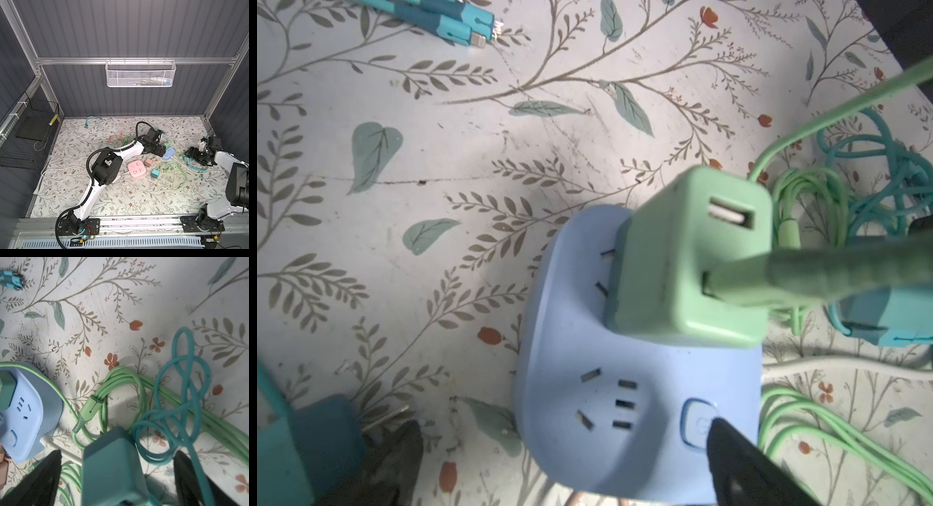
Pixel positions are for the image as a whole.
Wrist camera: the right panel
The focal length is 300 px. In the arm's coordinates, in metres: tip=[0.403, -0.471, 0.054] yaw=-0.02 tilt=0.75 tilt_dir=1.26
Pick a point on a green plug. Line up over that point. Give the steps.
Green plug: pixel (681, 257)
Going straight down, the gripper lands at: (557, 434)
Offset right in the picture ≈ 0.017 m
Offset up in the picture ≈ 0.045 m
Picture right, in the arm's axes = (cos(yaw), sin(yaw)) = (cos(-0.02), sin(-0.02)) = (1.000, -0.020)
Picture up, in the arm's axes = (-sin(yaw), cos(yaw)) = (0.020, 1.000)
Move = offset right × picture right + offset up × picture up = 0.017 × (1.000, -0.020) + 0.045 × (0.020, 1.000) = (0.018, 0.045) m
New position = tip + move = (0.403, -0.471) + (0.018, 0.045) = (0.421, -0.426) m
Distance to move = √(0.018² + 0.045²) = 0.048 m
Already lined up (within 0.02 m)? 0.048 ≥ 0.02, so no
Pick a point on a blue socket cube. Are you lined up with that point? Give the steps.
Blue socket cube: pixel (622, 396)
Going straight down, the gripper lands at: (557, 434)
Offset right in the picture ≈ 0.023 m
Offset up in the picture ≈ 0.010 m
Picture right, in the arm's axes = (cos(yaw), sin(yaw)) = (cos(-0.02), sin(-0.02)) = (1.000, -0.020)
Picture up, in the arm's axes = (-sin(yaw), cos(yaw)) = (0.020, 1.000)
Move = offset right × picture right + offset up × picture up = 0.023 × (1.000, -0.020) + 0.010 × (0.020, 1.000) = (0.023, 0.010) m
New position = tip + move = (0.403, -0.471) + (0.023, 0.010) = (0.426, -0.461) m
Distance to move = √(0.023² + 0.010²) = 0.025 m
Lined up (within 0.02 m)? 0.025 ≥ 0.02, so no
